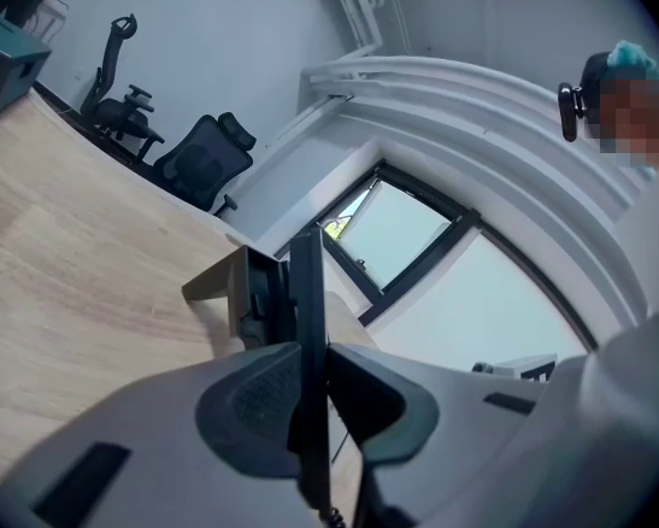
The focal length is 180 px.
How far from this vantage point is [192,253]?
197 mm

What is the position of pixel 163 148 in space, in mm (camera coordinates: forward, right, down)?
(1108, -1526, -1074)

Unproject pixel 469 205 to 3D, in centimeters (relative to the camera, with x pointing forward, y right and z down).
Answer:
(103.4, 93.7, -37.7)

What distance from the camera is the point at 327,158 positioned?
53.54 inches

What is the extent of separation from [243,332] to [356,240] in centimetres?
152.5

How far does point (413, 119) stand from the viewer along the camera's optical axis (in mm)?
1081

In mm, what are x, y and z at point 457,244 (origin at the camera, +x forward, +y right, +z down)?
(1022, 797, -117)

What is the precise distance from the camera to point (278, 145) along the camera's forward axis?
55.92 inches

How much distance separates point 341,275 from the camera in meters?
1.30

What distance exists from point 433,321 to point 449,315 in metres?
0.11

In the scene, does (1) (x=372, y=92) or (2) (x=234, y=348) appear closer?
(2) (x=234, y=348)

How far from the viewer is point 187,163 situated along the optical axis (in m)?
0.85

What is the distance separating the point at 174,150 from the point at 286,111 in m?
1.33

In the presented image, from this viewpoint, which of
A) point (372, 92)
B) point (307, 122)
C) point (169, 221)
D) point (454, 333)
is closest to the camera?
point (169, 221)

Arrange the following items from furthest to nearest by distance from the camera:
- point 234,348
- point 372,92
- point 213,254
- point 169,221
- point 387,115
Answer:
point 387,115 → point 372,92 → point 213,254 → point 169,221 → point 234,348

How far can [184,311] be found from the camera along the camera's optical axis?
0.444ft

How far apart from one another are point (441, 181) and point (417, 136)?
37.7cm

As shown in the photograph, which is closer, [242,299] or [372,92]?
[242,299]

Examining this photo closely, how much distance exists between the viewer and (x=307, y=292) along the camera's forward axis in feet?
0.36

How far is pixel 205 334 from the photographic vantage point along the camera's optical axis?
0.14 m

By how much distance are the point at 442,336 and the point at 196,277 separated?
1212 millimetres

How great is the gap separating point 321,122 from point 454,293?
6.252ft
